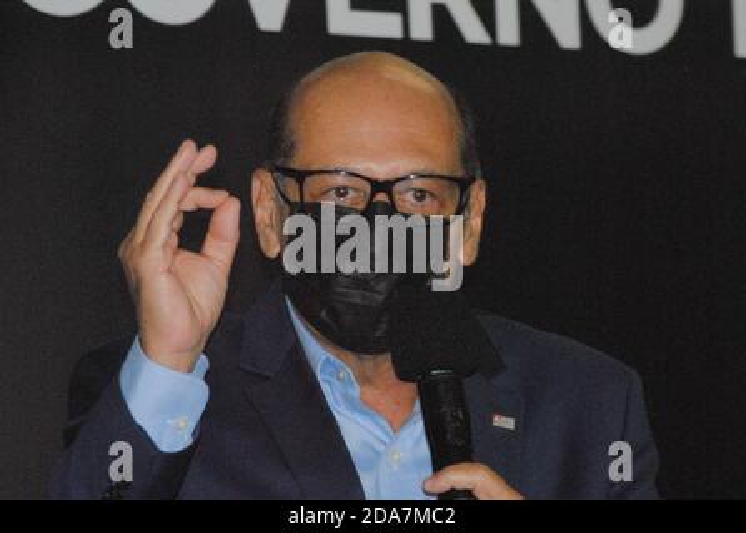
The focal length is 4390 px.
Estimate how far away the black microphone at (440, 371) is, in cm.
275.4
